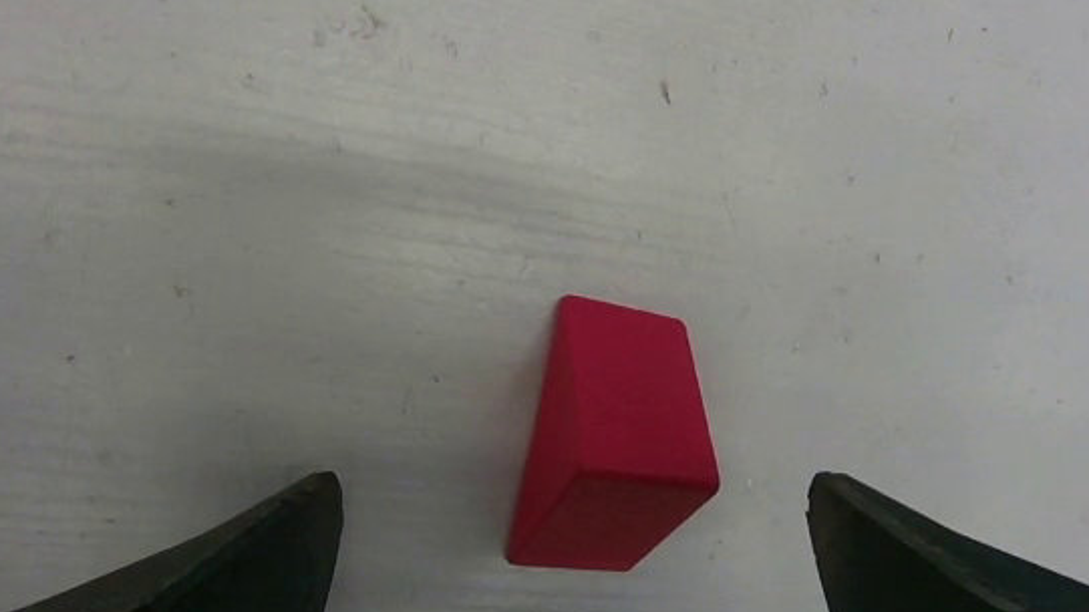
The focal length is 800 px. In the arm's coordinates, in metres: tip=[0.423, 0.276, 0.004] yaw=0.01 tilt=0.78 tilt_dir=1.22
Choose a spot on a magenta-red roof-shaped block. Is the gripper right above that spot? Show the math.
Magenta-red roof-shaped block: at (616, 431)
Going straight down, the gripper lands at: (582, 474)
Offset right in the picture ≈ 0.004 m
Offset up in the picture ≈ 0.009 m
Picture right, in the arm's axes = (cos(yaw), sin(yaw)) = (cos(0.01), sin(0.01)) = (1.000, 0.010)
Picture up, in the arm's axes = (-sin(yaw), cos(yaw)) = (-0.010, 1.000)
Move = offset right × picture right + offset up × picture up = 0.004 × (1.000, 0.010) + 0.009 × (-0.010, 1.000) = (0.004, 0.009) m
Goal = tip + move = (0.423, 0.276) + (0.004, 0.009) = (0.427, 0.285) m
Distance to move = √(0.004² + 0.009²) = 0.010 m
Lined up (within 0.02 m)? 0.010 < 0.02, so yes
